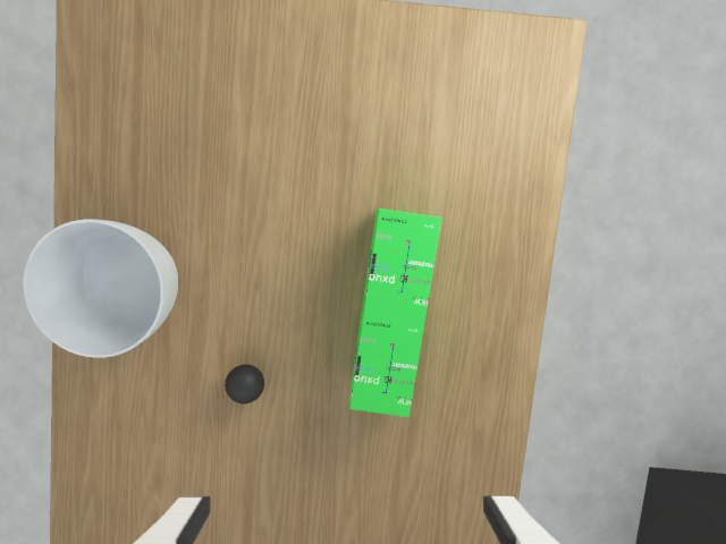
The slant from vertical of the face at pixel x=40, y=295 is 4 degrees.
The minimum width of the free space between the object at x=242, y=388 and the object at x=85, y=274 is 8.2 cm.
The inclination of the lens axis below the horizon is 83 degrees.
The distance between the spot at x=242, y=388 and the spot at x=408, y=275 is 20.2 cm.
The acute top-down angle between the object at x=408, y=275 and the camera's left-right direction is 82 degrees.
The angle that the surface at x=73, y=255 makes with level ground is 74 degrees.
